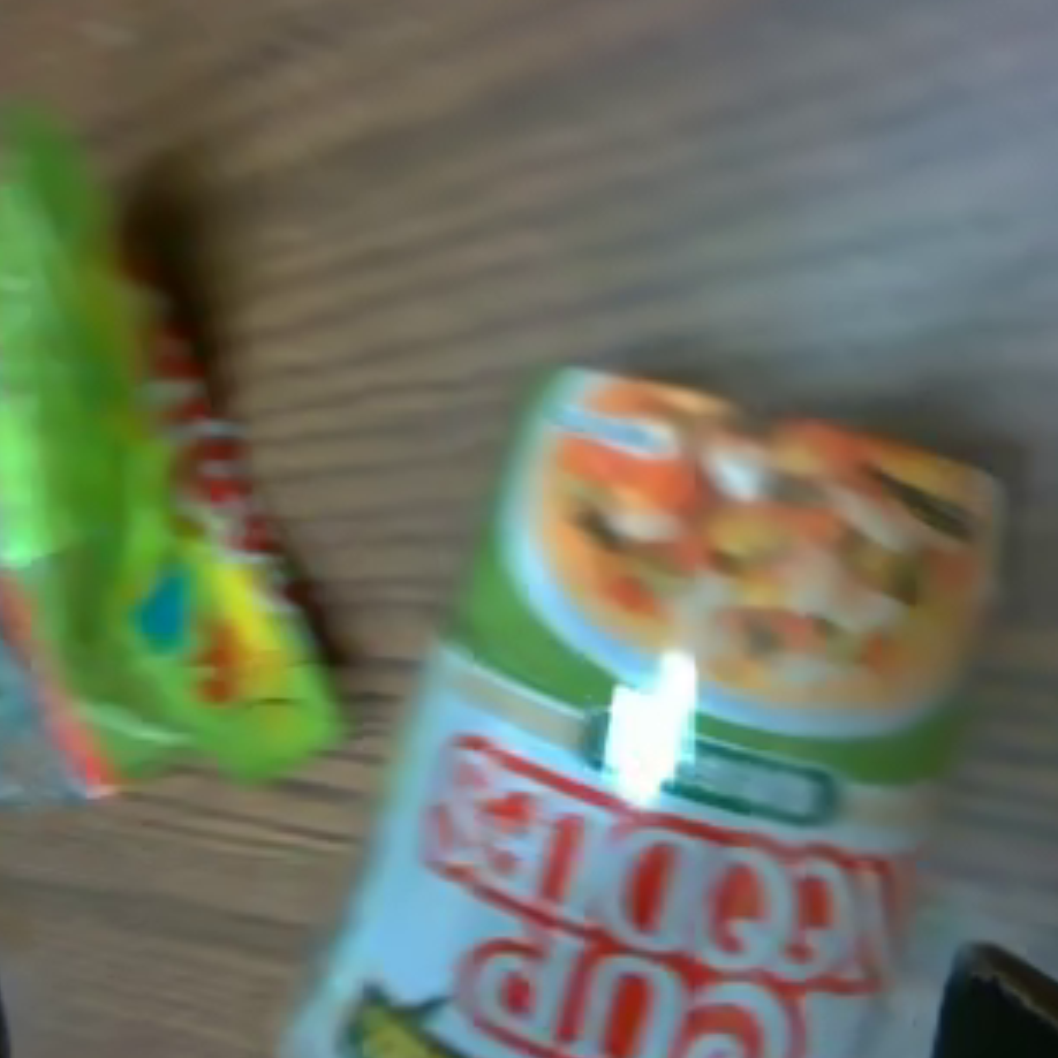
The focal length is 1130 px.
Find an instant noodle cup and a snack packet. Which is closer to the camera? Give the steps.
Instant noodle cup: pixel (586, 1018), depth ≈ 13.5 cm
Snack packet: pixel (140, 527), depth ≈ 22.3 cm
Compare the depths: 13.5 < 22.3
Closer: instant noodle cup
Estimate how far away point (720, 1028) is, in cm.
13.3
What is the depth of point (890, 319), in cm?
18.6
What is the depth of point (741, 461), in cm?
13.2
